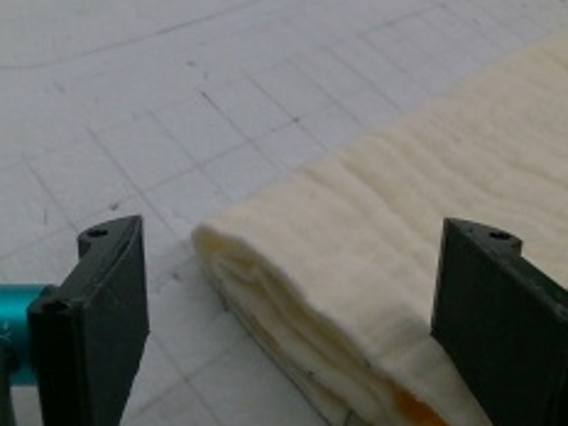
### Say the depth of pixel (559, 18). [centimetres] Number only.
27.3

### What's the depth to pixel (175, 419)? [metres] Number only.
0.107

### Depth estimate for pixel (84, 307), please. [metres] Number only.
0.065

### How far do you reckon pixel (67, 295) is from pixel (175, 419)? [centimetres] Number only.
5.1

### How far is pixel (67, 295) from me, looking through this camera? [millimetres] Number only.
68

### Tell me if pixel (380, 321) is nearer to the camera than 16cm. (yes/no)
Yes.

